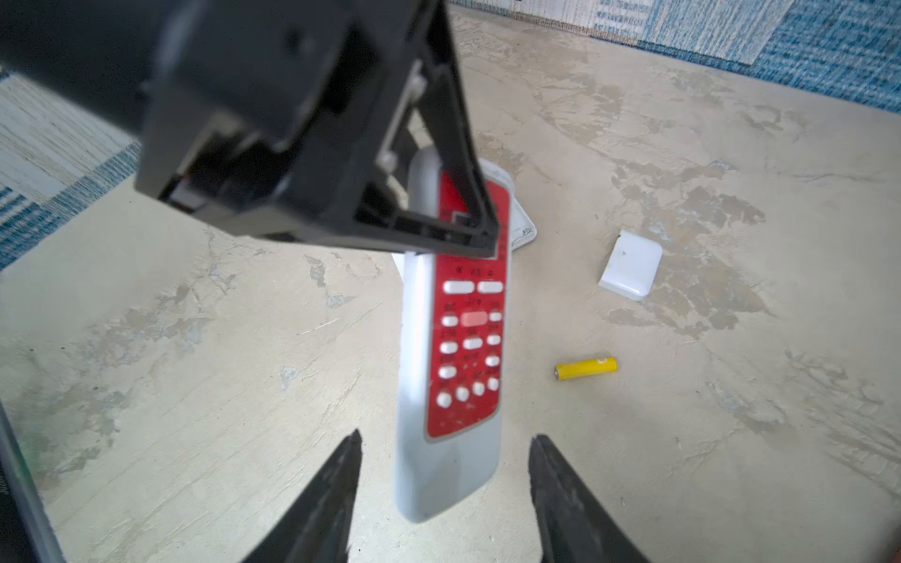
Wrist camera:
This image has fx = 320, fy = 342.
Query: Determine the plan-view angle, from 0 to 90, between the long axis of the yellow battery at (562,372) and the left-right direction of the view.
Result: 7 degrees
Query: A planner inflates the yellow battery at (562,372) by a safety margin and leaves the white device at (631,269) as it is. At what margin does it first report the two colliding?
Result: 5.4 cm
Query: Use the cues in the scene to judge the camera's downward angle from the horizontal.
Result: 62 degrees
